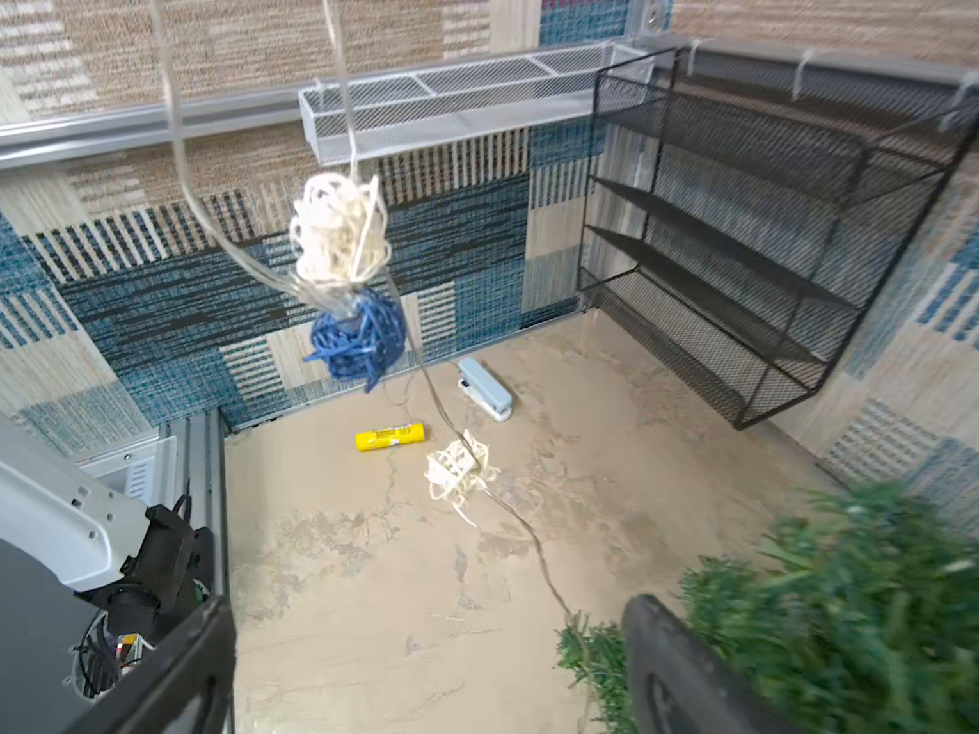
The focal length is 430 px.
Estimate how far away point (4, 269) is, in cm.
50.3
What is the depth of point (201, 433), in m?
0.68
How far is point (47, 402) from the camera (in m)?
0.61
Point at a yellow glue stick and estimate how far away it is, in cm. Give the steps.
Position in the image: (410, 433)
Opposite edges: (355, 443), (424, 431)
Size in pixels = sqrt((424 - 355)^2 + (443 - 431)^2) = 70 px
True size ≈ 9.9 cm
Distance from the camera = focal length * true size / size in pixels = 430 * 9.9 / 70 = 60.8 cm
